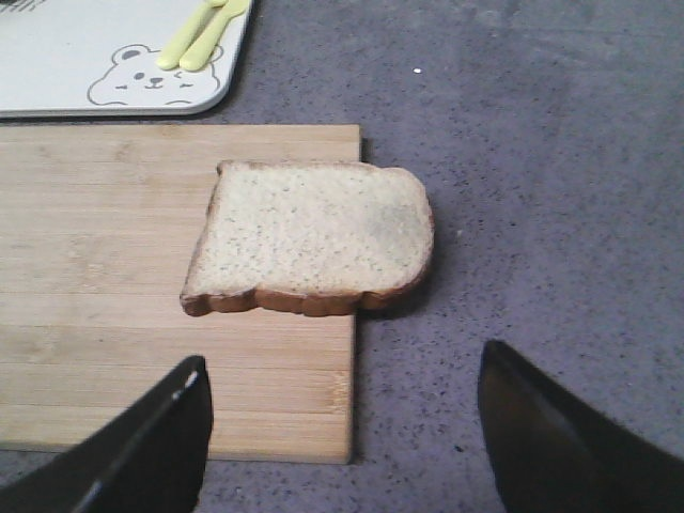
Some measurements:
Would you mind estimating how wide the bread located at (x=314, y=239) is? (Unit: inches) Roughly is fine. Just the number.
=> 5
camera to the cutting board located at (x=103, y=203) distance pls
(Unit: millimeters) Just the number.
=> 359
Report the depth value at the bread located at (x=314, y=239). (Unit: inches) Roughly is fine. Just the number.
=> 12
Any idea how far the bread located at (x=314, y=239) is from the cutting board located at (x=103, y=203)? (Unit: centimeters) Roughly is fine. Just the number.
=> 16
